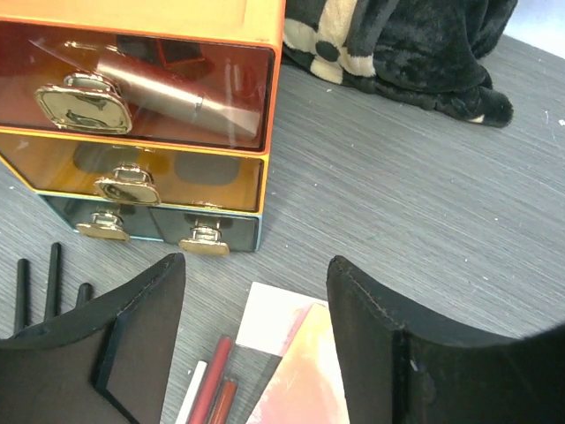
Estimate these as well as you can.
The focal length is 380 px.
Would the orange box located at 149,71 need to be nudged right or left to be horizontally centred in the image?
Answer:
Right
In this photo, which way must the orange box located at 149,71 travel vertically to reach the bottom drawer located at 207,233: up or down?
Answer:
Down
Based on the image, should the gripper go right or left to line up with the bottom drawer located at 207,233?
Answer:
Left
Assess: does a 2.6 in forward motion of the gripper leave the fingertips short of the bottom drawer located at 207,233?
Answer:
Yes
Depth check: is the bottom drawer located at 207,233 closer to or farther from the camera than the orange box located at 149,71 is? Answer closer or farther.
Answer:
Farther
